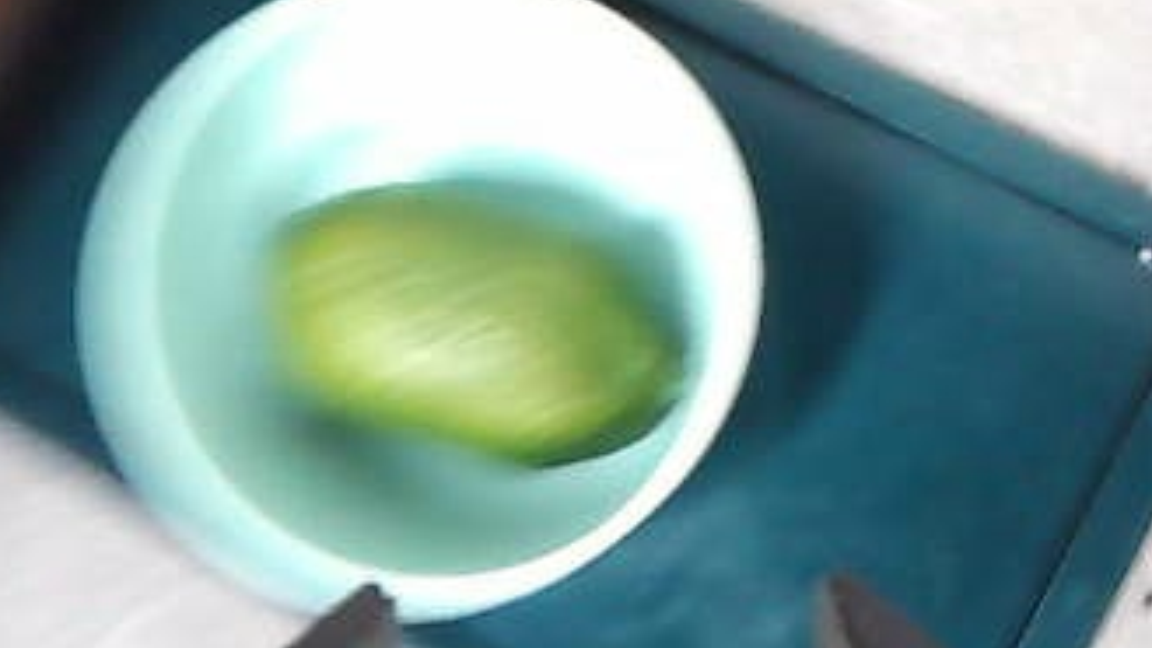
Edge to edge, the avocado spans 4.4 cm.
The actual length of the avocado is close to 8.0 cm.
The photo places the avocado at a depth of 28.7 cm.
